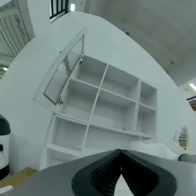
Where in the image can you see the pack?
[157,147]

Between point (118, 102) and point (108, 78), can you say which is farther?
point (108, 78)

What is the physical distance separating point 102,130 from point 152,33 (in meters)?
4.65

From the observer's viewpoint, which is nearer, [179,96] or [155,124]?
[155,124]

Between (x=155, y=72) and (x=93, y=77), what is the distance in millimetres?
1243

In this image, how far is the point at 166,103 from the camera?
1209 mm

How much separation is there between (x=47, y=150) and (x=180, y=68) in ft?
20.69

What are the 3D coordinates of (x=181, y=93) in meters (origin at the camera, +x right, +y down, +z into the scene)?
(1.987, -0.173, 1.456)

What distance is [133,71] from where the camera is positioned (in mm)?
1303

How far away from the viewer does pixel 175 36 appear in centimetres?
246.8

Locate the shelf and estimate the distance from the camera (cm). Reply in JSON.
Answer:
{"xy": [103, 107], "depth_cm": 99.0}

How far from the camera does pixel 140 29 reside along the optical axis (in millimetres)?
3106

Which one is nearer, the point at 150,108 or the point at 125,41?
the point at 150,108

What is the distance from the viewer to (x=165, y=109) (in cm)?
116.0

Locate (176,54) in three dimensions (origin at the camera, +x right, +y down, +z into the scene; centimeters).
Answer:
(395.1, -252.3, 310.7)

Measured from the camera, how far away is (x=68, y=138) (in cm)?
82.2

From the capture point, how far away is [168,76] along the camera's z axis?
1.53 metres

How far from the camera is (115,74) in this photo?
1.02 metres

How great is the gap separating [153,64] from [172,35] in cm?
323.0
